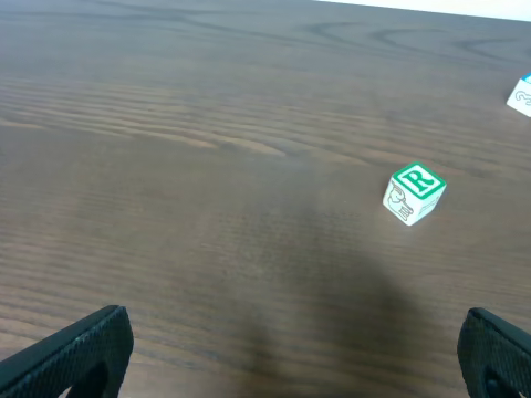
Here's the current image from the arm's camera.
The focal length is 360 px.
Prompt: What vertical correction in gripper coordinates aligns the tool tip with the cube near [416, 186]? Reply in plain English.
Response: Shift 33 mm down.

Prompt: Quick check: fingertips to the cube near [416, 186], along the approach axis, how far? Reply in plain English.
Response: 165 mm or so.

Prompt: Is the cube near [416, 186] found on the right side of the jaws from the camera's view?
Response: yep

